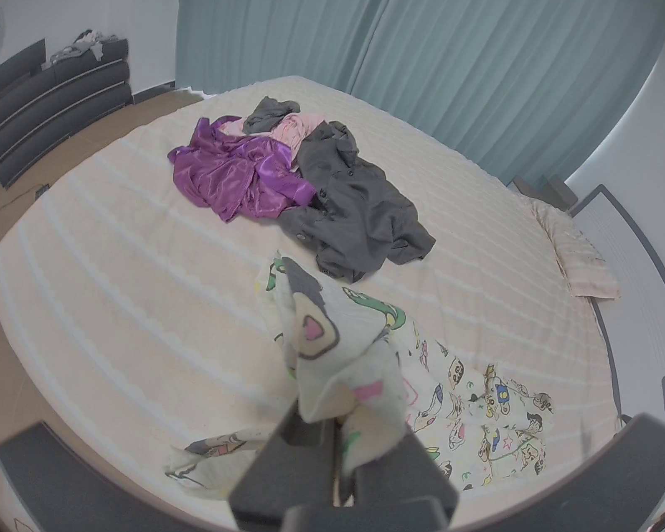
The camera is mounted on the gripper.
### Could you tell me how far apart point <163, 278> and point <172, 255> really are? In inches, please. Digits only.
1.4

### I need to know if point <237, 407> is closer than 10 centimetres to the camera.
Nope.

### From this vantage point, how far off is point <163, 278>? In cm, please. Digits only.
25.1

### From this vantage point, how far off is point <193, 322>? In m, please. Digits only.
0.238

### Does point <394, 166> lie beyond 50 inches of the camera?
Nope.

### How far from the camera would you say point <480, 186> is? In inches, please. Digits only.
32.1

